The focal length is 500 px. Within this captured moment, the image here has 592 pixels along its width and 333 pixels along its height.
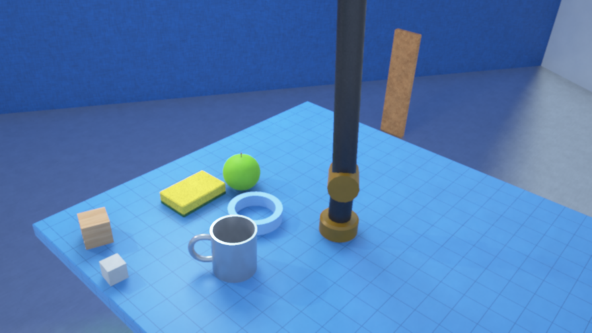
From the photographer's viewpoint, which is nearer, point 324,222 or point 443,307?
point 443,307

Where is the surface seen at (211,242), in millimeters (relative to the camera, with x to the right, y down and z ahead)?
(-131, 117, 782)

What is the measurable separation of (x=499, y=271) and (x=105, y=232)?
667 millimetres

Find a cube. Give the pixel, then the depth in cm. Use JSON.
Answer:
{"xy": [95, 228], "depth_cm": 83.9}

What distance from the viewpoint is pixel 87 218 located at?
0.851 meters

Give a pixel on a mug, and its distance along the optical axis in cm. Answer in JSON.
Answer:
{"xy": [230, 256], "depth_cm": 77.0}

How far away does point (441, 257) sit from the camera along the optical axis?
87.2 cm

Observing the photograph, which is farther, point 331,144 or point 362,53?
point 331,144

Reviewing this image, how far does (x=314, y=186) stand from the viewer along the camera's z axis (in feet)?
3.411

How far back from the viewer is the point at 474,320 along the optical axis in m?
0.757

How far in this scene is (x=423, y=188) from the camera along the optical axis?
105.0cm

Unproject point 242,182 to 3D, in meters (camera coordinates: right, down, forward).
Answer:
(-0.103, 0.031, 0.980)

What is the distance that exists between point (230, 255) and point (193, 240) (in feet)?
0.217

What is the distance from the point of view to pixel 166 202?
0.953 m

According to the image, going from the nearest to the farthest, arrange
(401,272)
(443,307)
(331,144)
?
(443,307), (401,272), (331,144)

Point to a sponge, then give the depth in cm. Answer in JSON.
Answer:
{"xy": [192, 193], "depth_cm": 95.7}

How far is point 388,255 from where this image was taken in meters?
0.871

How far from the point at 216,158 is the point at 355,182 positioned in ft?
1.325

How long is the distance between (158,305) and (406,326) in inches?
14.51

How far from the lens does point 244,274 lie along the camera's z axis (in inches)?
31.40
